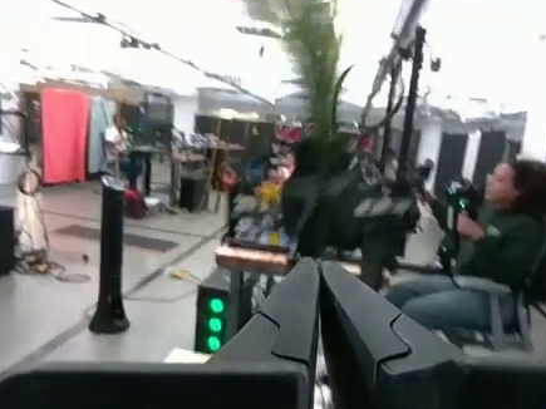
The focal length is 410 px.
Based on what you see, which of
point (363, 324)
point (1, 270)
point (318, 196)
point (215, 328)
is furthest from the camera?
point (1, 270)

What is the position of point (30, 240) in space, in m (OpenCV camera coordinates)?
(-2.243, 0.332, 3.792)

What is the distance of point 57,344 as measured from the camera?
245.5 centimetres

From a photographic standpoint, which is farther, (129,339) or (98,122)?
(98,122)

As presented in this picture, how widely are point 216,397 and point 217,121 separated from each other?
19.978 feet

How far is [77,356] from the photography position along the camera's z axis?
2.344m

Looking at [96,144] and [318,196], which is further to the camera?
[96,144]

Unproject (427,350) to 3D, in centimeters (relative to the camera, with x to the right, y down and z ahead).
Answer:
(2.4, 2.2, 6.1)

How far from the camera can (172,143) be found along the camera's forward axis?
5942 millimetres

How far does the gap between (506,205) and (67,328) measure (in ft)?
8.906

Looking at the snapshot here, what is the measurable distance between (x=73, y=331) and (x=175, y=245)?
197.2 centimetres

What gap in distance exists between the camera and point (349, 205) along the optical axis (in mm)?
368

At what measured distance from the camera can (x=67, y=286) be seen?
3.271 metres

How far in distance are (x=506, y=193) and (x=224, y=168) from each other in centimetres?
451.1

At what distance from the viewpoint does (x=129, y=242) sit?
448.1 cm

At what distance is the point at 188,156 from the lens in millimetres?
6008

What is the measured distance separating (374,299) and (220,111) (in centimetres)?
602.3

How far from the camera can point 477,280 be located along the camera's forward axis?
1941 mm

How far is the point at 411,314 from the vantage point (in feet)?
6.555

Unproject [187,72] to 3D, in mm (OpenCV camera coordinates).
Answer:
(-1190, -1848, 5732)

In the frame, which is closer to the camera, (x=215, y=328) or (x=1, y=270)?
(x=215, y=328)

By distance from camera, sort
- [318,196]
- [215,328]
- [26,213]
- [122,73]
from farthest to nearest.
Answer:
[122,73] → [26,213] → [215,328] → [318,196]

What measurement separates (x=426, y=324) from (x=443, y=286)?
0.207m
